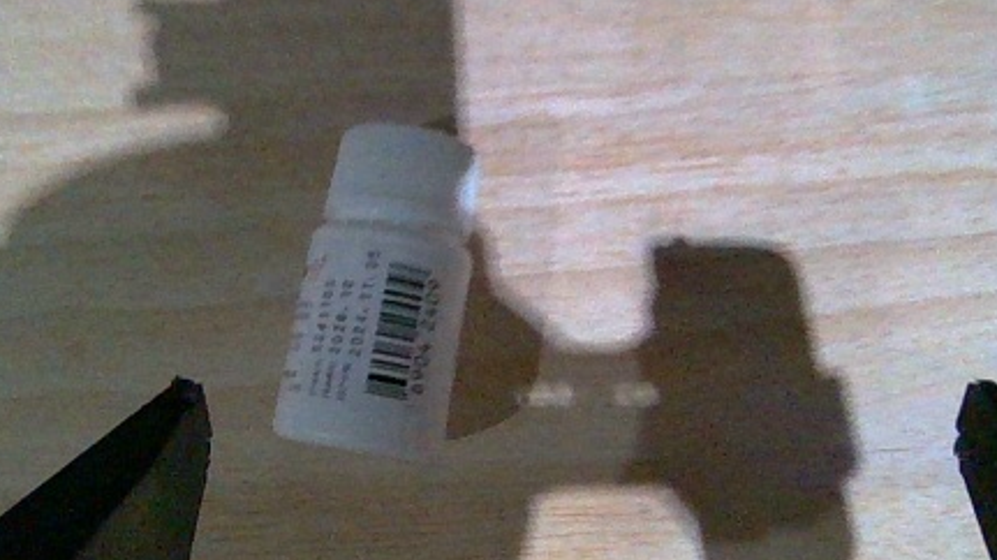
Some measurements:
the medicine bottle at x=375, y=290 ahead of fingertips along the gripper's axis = 50mm
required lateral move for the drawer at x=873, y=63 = Right
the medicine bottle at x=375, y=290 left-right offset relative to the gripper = Left: 29mm
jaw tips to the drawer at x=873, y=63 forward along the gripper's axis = 112mm
